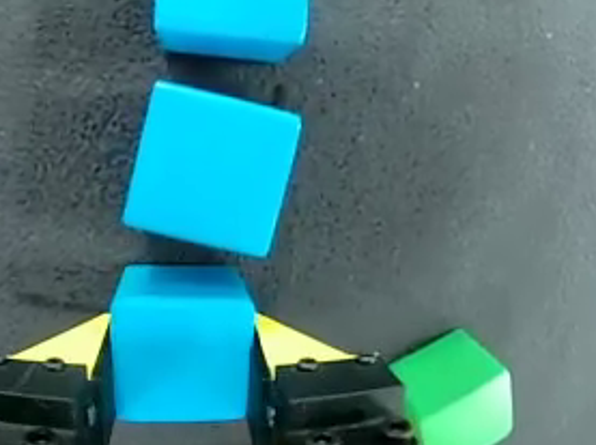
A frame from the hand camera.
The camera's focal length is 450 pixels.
Prompt: What distance separates the blue cube @ [181, 345] from the camera?
Response: 9.5 cm

Prompt: am i right that the point at [136, 317] is further from camera than the point at [412, 3]
Response: no

Prompt: What distance separates the point at [67, 355] from the blue cube @ [181, 345]?
Response: 2.5 cm

Prompt: Judging from the image, how far is the point at [134, 388] from the point at [119, 261]?
Response: 3.7 cm

Prompt: What's the depth of the point at [511, 72] in this frame?
Response: 13.0 cm

Prompt: At what distance from the camera does the point at [67, 355] appear?
Response: 7.9 cm

Prompt: Measure the point at [412, 3] to the point at [560, 259], straight line.
Response: 10.7 cm

